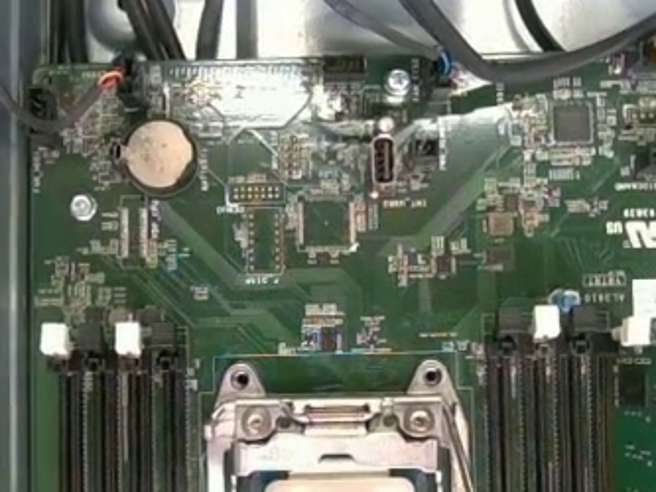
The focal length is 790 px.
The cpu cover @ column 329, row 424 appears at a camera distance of 22.0 centimeters.
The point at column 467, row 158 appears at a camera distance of 23.7 centimeters.
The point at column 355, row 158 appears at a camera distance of 23.7 centimeters.
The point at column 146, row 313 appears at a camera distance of 22.9 centimeters.
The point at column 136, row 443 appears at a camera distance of 22.1 centimeters.
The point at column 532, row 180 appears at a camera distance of 23.7 centimeters.
